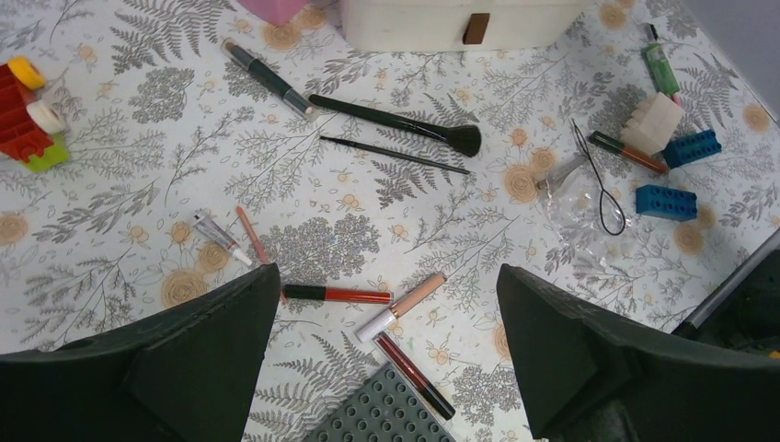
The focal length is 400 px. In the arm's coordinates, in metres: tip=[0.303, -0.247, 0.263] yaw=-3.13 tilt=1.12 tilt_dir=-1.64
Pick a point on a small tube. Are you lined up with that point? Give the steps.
Small tube: at (204, 225)
Where the gripper would land if it went straight down: (344, 305)
Offset right in the picture ~ -0.134 m
Offset up in the picture ~ 0.072 m
Picture right, in the arm's axes = (cos(yaw), sin(yaw)) = (cos(-3.13), sin(-3.13)) = (-1.000, -0.012)
Picture up, in the arm's axes = (-sin(yaw), cos(yaw)) = (0.012, -1.000)
Move = offset right * picture right + offset up * picture up = -0.134 * (-1.000, -0.012) + 0.072 * (0.012, -1.000) = (0.135, -0.070) m
Target = tip + move = (0.303, -0.247) + (0.135, -0.070) = (0.438, -0.317) m
Distance to move = sqrt(0.135**2 + (-0.070)**2) = 0.152 m
Lined up (within 0.02 m)? 0.152 >= 0.02, so no
